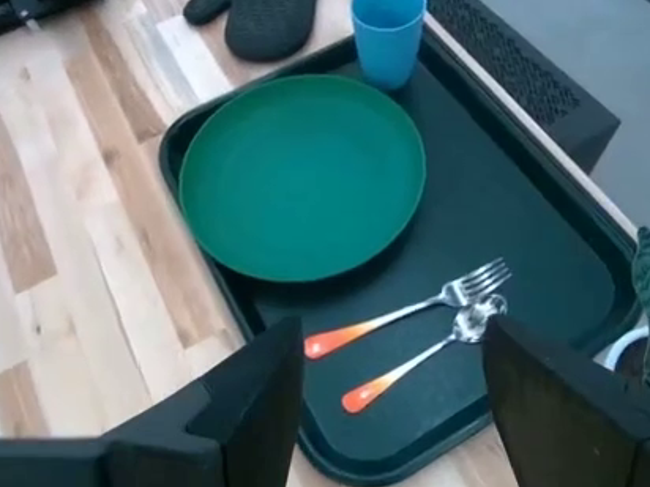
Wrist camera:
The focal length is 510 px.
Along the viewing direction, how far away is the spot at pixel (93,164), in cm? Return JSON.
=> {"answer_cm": 60.0}
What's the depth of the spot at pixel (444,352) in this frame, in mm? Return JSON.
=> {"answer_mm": 462}
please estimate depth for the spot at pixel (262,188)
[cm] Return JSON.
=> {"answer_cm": 55.8}
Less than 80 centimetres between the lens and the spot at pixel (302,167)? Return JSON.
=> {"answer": true}
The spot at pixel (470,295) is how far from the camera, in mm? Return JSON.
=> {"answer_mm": 482}
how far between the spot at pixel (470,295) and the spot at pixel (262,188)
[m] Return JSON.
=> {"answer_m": 0.247}
